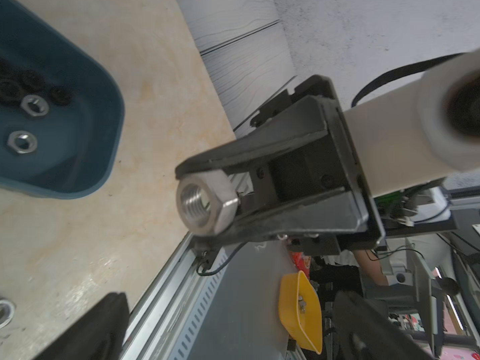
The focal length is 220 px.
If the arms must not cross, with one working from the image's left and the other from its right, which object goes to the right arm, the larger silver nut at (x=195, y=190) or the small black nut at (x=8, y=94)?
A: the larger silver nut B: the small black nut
A
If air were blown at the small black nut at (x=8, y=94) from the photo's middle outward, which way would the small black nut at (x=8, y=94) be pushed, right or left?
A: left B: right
A
